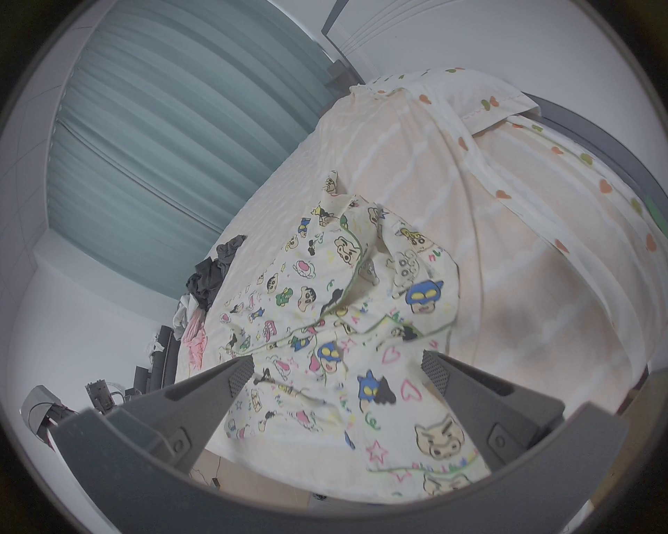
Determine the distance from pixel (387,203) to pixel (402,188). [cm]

The segment joining pixel (387,203) and pixel (402,188) has a length of 3.2 cm.

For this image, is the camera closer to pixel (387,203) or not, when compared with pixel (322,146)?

yes

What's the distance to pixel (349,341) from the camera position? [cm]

The estimated depth of pixel (349,341) from the camera is 22.5 cm.

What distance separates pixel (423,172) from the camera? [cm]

In this image, the depth of pixel (423,172) is roughly 21.7 cm.

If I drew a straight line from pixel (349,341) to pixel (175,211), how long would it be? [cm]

The vector from pixel (349,341) to pixel (175,211) has a length of 200.0 cm.

